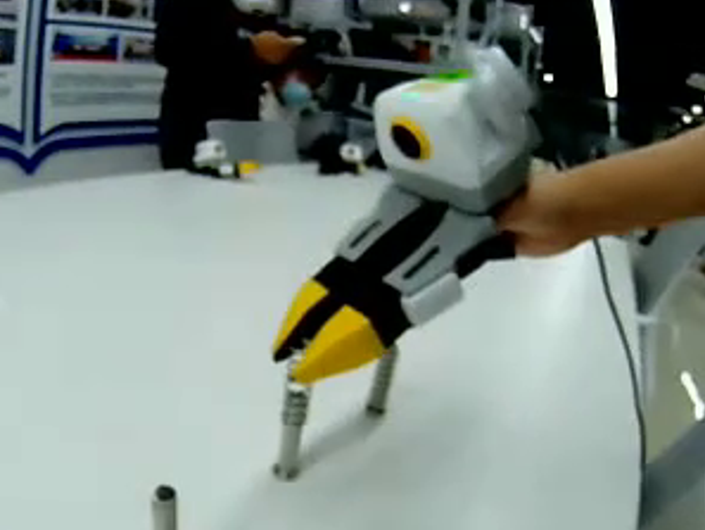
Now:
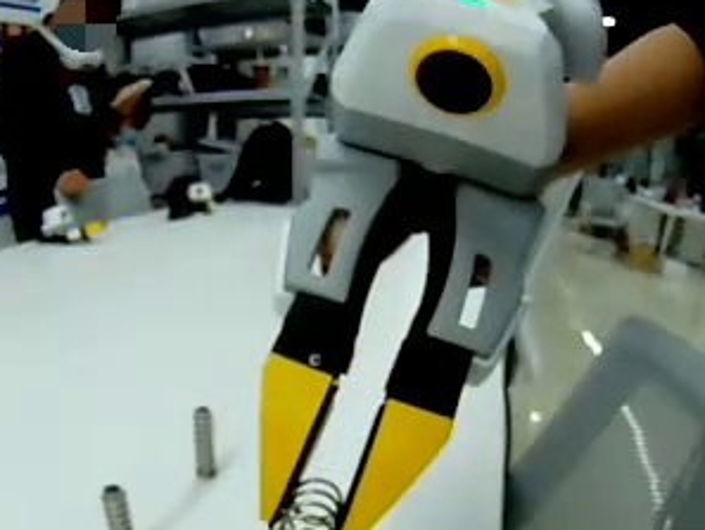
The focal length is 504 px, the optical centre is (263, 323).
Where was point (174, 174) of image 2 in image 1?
[321, 132]
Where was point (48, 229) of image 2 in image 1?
[200, 160]
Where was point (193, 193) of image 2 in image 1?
[344, 153]
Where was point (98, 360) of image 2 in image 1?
[257, 288]
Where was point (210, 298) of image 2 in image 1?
hidden
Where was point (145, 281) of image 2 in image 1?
[300, 225]
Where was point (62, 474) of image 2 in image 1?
[223, 387]
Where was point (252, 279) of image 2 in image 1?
hidden
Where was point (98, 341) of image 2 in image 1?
[256, 270]
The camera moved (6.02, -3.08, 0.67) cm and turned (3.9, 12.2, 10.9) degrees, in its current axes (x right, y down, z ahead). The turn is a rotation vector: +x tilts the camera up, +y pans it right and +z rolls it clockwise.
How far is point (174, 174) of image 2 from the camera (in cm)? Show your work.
Match in image 1: (321, 132)
Lens distortion: too large to triangulate
Depth: about 264.5 cm
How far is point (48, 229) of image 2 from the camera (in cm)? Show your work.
Match in image 1: (200, 160)
Lens distortion: too large to triangulate
Depth: about 121.8 cm
